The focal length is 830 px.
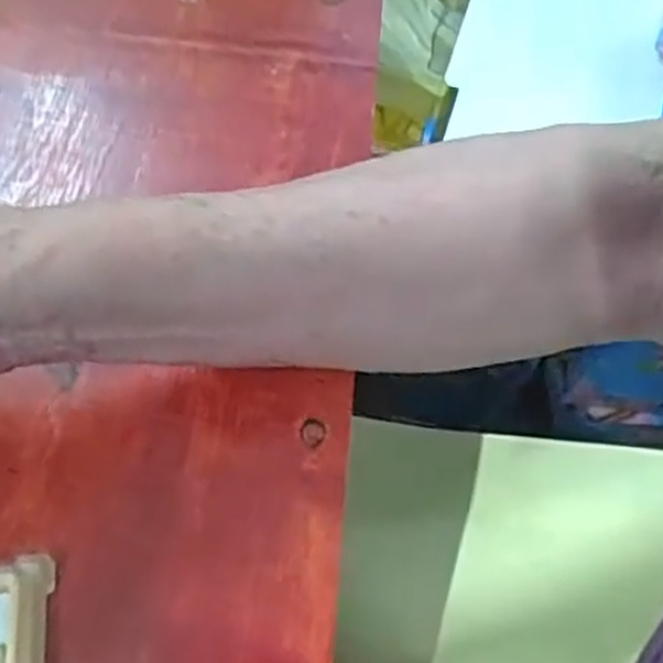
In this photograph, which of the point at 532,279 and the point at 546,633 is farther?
the point at 546,633

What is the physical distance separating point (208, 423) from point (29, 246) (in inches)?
3.89

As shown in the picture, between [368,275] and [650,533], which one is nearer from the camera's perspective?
[368,275]

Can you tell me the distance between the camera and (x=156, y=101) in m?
0.35

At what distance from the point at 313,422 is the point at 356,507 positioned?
152mm

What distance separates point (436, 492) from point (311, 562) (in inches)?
7.27

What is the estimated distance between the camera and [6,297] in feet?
0.67

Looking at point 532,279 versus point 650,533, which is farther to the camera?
point 650,533

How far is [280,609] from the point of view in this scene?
9.92 inches

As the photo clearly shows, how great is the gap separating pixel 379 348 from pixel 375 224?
0.04 metres

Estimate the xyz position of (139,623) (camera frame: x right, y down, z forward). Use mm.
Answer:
(-56, 84, 246)

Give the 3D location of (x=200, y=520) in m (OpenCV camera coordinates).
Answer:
(-0.041, 0.058, 0.264)

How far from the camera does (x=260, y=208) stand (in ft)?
0.78

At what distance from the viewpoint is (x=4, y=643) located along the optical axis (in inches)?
9.16

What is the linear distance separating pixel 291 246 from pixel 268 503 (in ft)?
0.28

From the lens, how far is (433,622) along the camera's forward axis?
400 millimetres

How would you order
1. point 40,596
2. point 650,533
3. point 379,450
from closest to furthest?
point 40,596 < point 650,533 < point 379,450

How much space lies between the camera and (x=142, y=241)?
0.710ft

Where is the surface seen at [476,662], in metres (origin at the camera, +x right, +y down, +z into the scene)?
(0.055, 0.127, 0.343)

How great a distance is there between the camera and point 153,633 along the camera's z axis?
9.66 inches

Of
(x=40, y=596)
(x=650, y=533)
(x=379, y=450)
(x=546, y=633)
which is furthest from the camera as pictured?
(x=379, y=450)

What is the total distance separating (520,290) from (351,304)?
52mm
